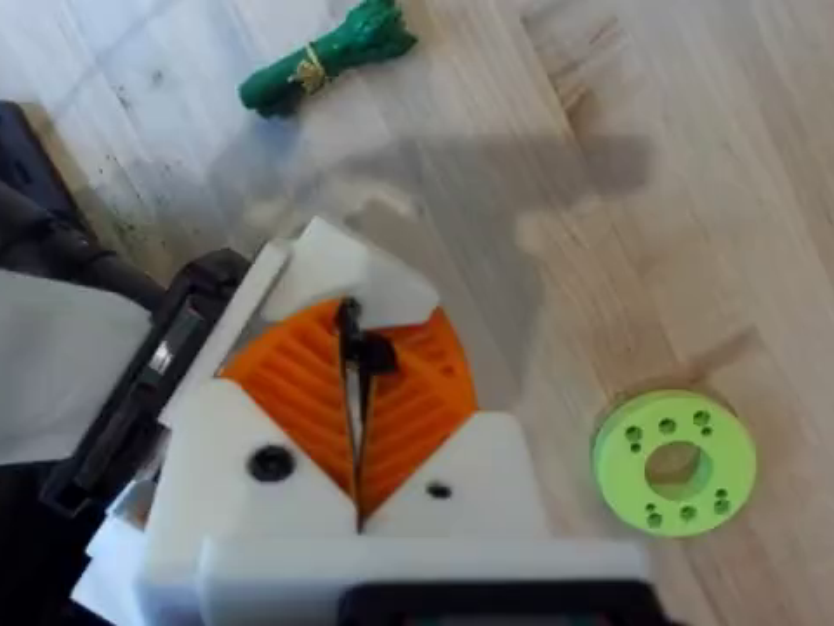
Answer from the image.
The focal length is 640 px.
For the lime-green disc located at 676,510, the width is 3.5 inches.
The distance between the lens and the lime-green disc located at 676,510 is 14.8 inches.
